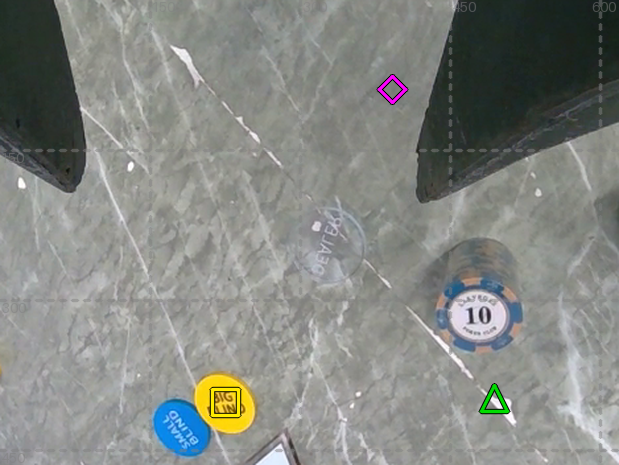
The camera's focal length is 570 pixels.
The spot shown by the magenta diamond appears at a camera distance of 34.1 cm.
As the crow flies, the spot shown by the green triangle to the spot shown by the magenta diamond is 20.1 cm.
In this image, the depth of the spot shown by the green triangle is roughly 37.3 cm.
